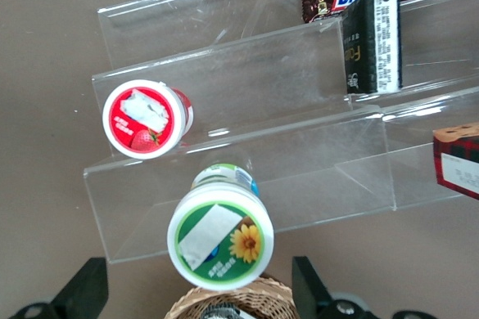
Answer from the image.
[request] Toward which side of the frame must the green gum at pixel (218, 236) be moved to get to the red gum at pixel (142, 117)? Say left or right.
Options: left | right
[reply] left
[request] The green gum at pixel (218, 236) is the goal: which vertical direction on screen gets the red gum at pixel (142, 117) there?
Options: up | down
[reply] down
